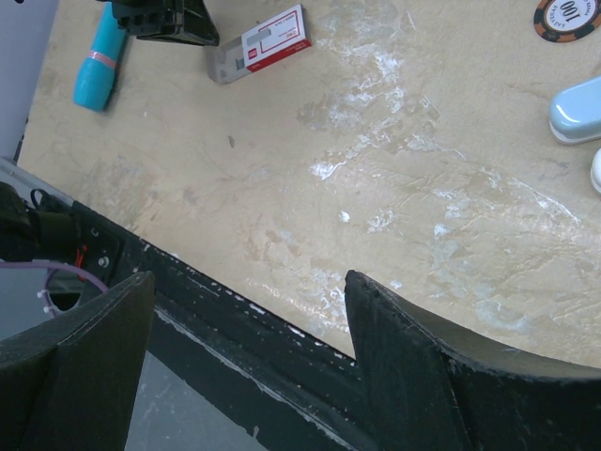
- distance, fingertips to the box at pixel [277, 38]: 0.317m.
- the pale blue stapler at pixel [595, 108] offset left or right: 0.200m to the right.
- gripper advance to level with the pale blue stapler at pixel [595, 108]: 0.126m.
